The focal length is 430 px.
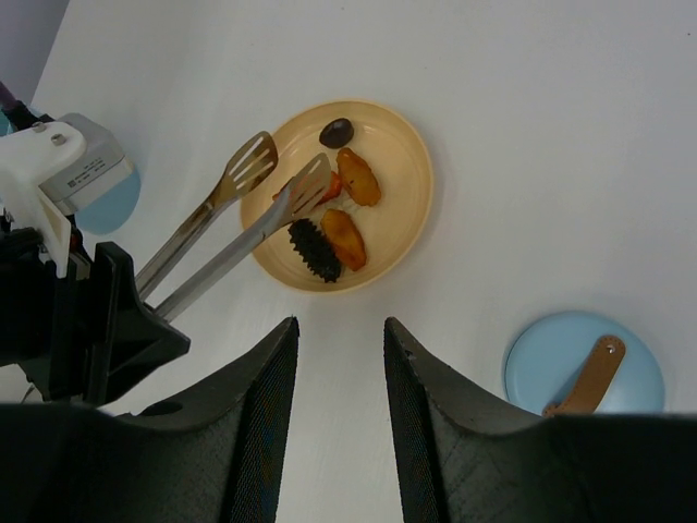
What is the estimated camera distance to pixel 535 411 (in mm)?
323

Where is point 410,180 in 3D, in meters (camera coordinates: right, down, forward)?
(0.059, -0.081, 0.407)

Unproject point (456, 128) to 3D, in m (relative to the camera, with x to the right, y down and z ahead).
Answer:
(0.104, -0.132, 0.409)

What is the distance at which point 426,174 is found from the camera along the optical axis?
1.285 ft

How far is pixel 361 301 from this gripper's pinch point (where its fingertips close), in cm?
25.5

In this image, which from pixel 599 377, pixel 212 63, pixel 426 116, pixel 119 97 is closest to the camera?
pixel 599 377

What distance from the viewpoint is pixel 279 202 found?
0.340 m

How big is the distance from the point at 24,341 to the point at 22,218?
0.063 m

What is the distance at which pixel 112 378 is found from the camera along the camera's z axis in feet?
0.856

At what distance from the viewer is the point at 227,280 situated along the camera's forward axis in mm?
457

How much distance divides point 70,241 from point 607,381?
349 millimetres

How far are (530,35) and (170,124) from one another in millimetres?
423

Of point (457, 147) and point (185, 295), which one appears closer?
point (185, 295)

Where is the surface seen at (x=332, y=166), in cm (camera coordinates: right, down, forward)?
(-1.6, -10.2, 43.9)

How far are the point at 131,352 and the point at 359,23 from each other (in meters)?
0.413

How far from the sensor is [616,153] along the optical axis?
1.170 feet

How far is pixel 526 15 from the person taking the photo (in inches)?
16.15

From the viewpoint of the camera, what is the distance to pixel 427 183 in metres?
0.389

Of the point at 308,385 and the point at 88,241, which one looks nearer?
the point at 308,385

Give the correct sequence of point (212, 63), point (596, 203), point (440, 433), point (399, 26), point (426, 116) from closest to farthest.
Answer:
point (440, 433) < point (596, 203) < point (426, 116) < point (399, 26) < point (212, 63)

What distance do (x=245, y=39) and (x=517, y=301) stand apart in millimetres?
444

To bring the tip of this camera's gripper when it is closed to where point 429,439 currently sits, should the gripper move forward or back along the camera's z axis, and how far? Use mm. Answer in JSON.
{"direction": "back", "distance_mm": 80}

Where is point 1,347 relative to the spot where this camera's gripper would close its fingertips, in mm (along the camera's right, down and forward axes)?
(-166, 20, 58)

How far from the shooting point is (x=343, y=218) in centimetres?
40.9

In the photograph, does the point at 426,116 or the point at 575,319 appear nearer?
the point at 575,319

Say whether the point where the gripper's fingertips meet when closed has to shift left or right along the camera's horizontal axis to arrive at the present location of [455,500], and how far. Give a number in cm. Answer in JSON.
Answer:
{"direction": "right", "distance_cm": 1.9}

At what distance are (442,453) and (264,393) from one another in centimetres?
3.9
